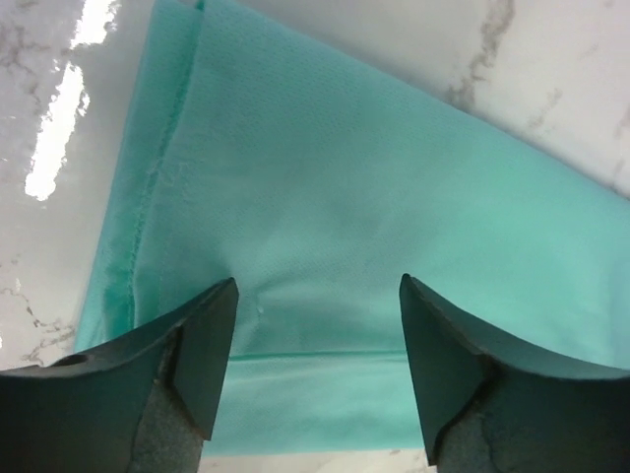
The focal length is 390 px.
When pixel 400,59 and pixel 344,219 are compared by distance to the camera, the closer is pixel 400,59.
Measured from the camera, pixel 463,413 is 8.4cm away.
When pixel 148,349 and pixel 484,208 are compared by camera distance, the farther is pixel 484,208.
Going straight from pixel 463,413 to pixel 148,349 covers 6.9cm.
